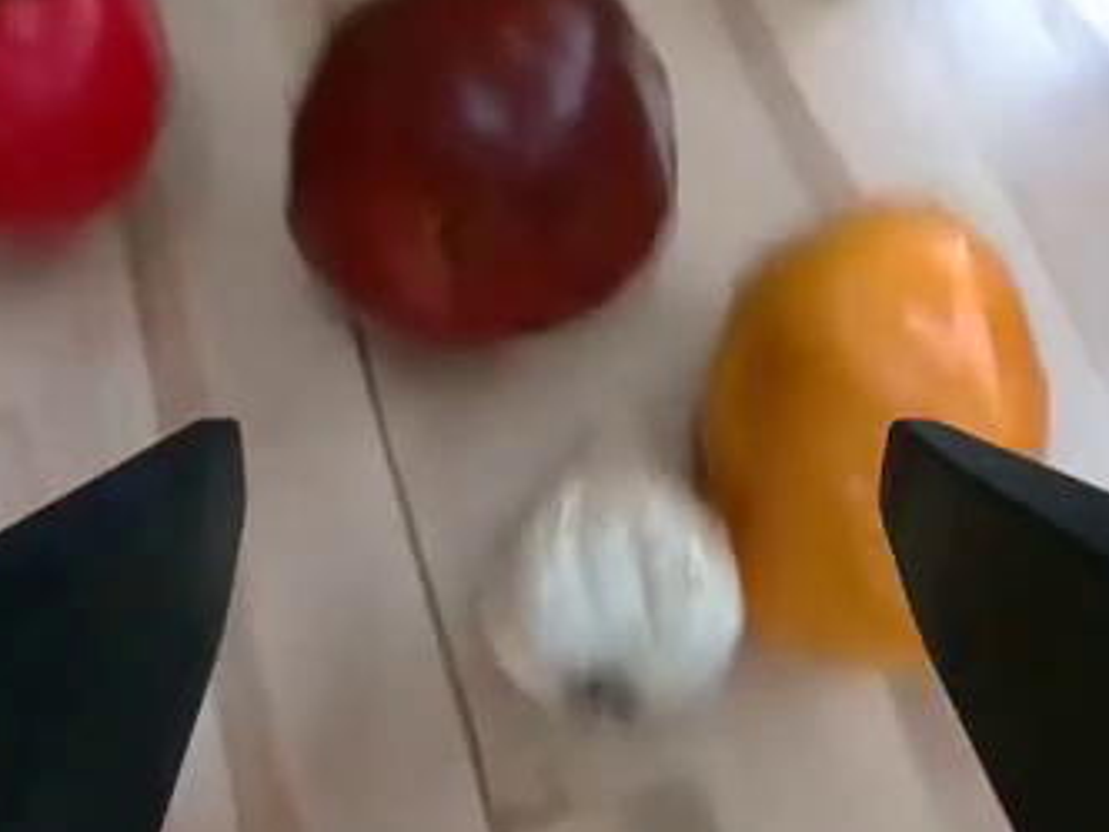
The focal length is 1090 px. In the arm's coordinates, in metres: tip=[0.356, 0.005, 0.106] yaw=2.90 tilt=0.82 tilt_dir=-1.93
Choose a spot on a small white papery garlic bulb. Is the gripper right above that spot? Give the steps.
Small white papery garlic bulb: at (609, 616)
Spot straight below the gripper: (480, 631)
Offset right in the picture ~ 0.019 m
Offset up in the picture ~ -0.001 m
Picture right, in the arm's axes = (cos(yaw), sin(yaw)) = (cos(2.90), sin(2.90)) = (-0.971, 0.239)
Picture up, in the arm's axes = (-sin(yaw), cos(yaw)) = (-0.239, -0.971)
Move = offset right * picture right + offset up * picture up = 0.019 * (-0.971, 0.239) + (-0.001) * (-0.239, -0.971) = (-0.018, 0.006) m
Goal = tip + move = (0.356, 0.005) + (-0.018, 0.006) = (0.338, 0.011) m
Distance to move = sqrt((-0.018)**2 + 0.006**2) = 0.019 m
Lined up (within 0.02 m)? 0.019 < 0.02, so yes
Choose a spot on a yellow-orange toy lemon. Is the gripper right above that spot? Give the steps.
Yellow-orange toy lemon: at (876, 329)
Spot straight below the gripper: (480, 631)
Offset right in the picture ~ 0.065 m
Offset up in the picture ~ 0.047 m
Picture right, in the arm's axes = (cos(yaw), sin(yaw)) = (cos(2.90), sin(2.90)) = (-0.971, 0.239)
Picture up, in the arm's axes = (-sin(yaw), cos(yaw)) = (-0.239, -0.971)
Move = offset right * picture right + offset up * picture up = 0.065 * (-0.971, 0.239) + 0.047 * (-0.239, -0.971) = (-0.074, -0.030) m
Goal = tip + move = (0.356, 0.005) + (-0.074, -0.030) = (0.282, -0.025) m
Distance to move = sqrt((-0.074)**2 + (-0.030)**2) = 0.080 m
Lined up (within 0.02 m)? 0.080 >= 0.02, so no
